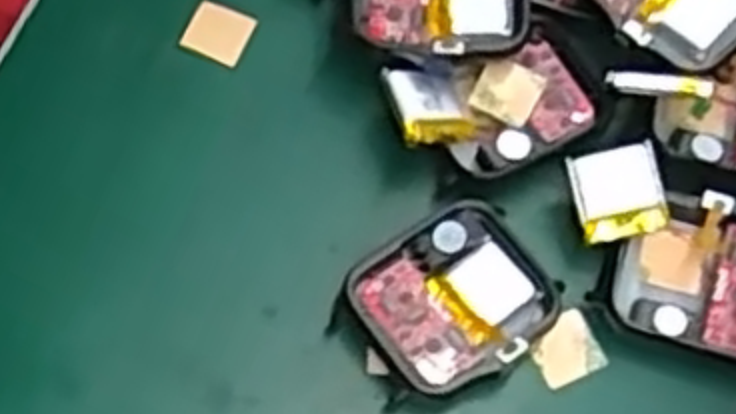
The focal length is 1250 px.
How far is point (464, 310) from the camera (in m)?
0.28
